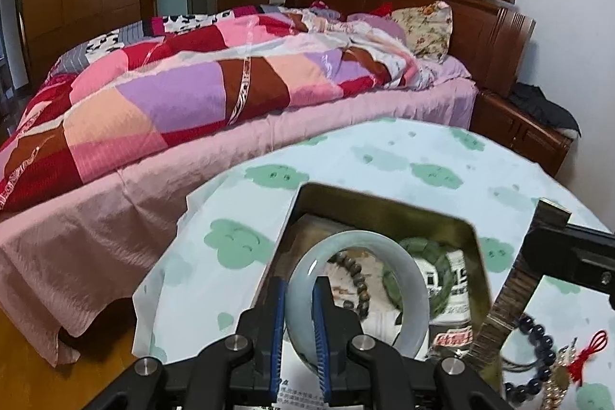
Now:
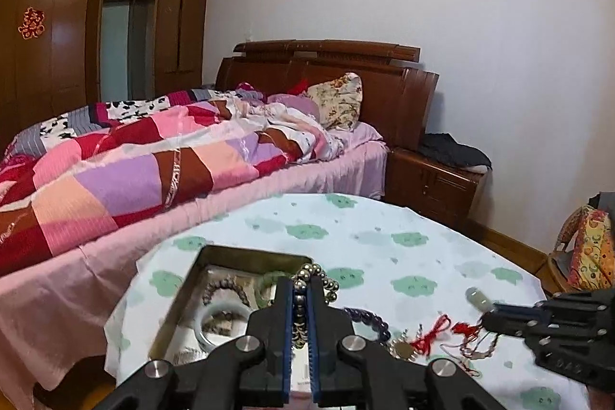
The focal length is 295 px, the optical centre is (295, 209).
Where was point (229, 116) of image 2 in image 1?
[306, 30]
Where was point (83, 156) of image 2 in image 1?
[131, 66]
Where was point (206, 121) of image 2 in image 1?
[280, 32]
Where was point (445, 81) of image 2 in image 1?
[540, 32]
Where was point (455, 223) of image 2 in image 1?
hidden
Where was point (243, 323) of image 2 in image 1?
[365, 328]
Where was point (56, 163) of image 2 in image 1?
[98, 77]
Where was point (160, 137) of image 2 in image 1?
[225, 45]
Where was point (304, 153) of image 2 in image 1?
[392, 78]
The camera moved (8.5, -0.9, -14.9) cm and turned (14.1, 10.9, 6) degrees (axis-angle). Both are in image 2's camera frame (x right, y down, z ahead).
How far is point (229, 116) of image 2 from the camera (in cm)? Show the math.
Same point in image 1: (306, 30)
Lens distortion: too large to triangulate
Depth ≈ 143.9 cm
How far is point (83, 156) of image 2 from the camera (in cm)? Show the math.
Same point in image 1: (131, 66)
Lens distortion: too large to triangulate
Depth ≈ 80.8 cm
